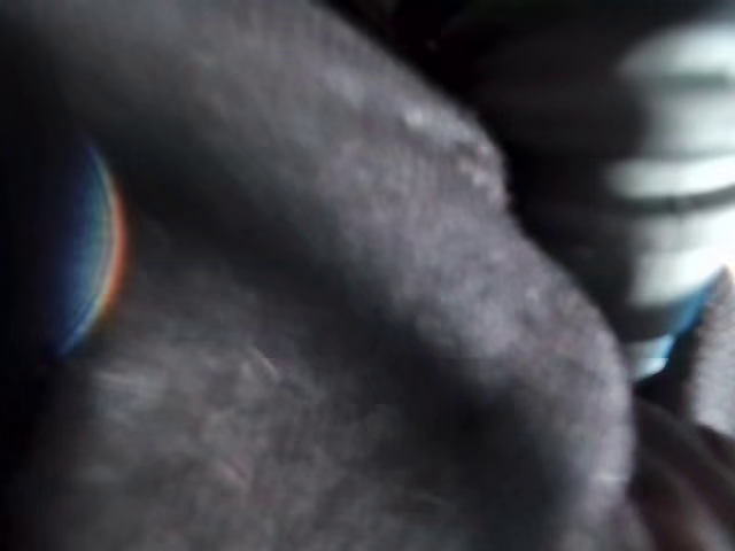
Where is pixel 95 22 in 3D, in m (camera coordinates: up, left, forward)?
(0.049, 0.050, 0.063)

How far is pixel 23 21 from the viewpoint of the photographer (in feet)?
0.203

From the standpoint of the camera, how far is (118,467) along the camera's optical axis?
7.1cm

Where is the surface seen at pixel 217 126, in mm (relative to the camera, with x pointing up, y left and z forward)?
(32, 30, 68)

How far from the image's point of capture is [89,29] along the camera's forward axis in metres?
0.063

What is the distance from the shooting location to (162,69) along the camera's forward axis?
0.066 m

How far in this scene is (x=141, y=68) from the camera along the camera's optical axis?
6.6 cm

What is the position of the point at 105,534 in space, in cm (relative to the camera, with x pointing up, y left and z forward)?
(-4.6, 5.2, 6.8)

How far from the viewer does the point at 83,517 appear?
0.067 metres

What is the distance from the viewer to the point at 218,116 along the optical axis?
0.222 ft

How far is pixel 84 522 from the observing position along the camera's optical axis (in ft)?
0.219

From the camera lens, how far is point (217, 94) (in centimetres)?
6.7
